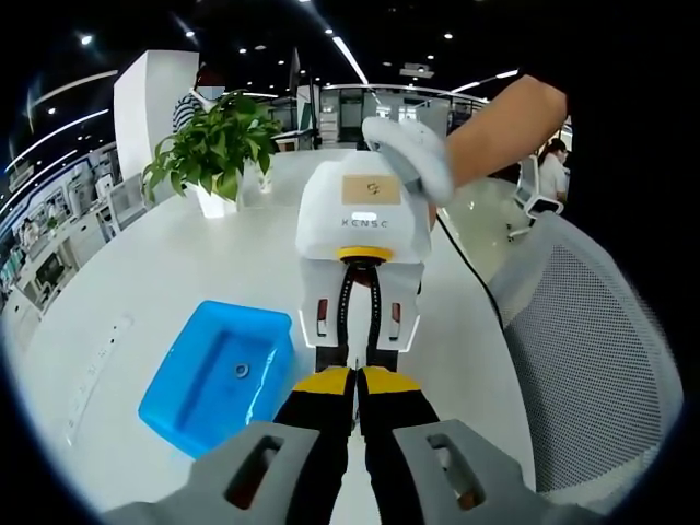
Q1. farther from camera: point (404, 95) or point (256, 232)?
A1. Point (404, 95)

Q2. Taking point (255, 323) as the closer one, how much farther is point (276, 234)? Roughly is fine.
A2. 9 inches

Q3. Please determine whether point (462, 115) is closer to the camera than point (533, 176). Reply YES or NO.
A3. NO

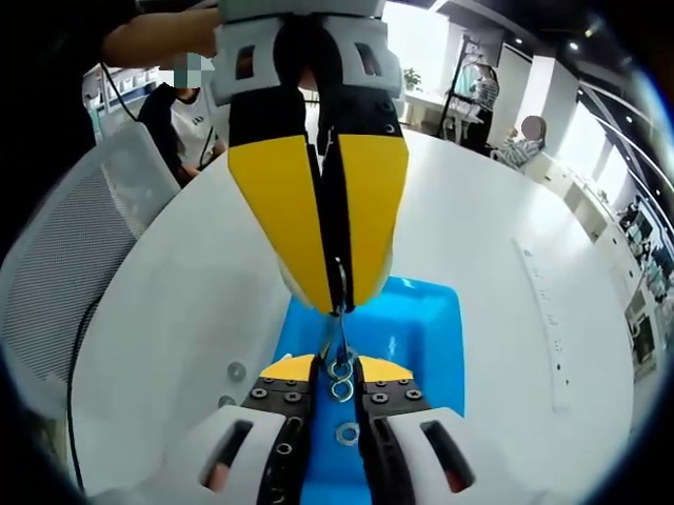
Q4. farther from camera: point (281, 366) or the blue container at (427, 326)?
A4. The blue container at (427, 326)

Q5. Please determine whether point (239, 307) is closer to the camera than point (261, 397). Reply YES or NO.
A5. NO

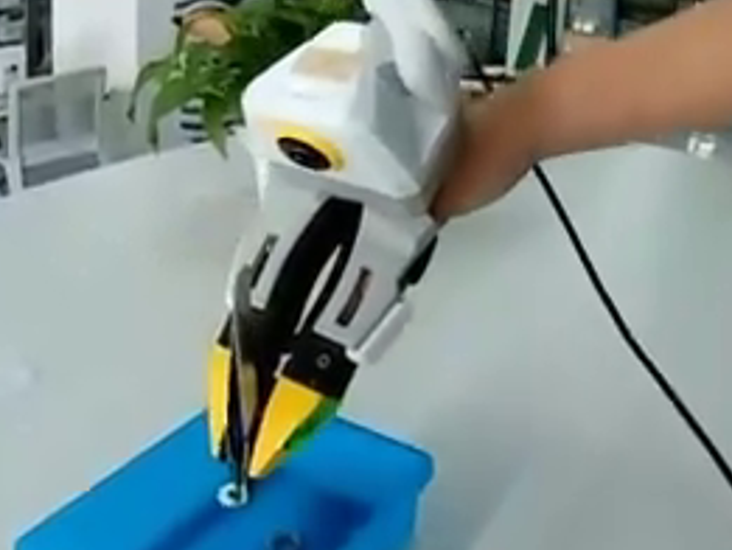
Q6. farther from camera: point (180, 470) or point (438, 304)?
A6. Point (438, 304)

Q7. Please determine whether point (626, 119) is closer to the camera than point (663, 450). Reply YES or NO.
A7. YES

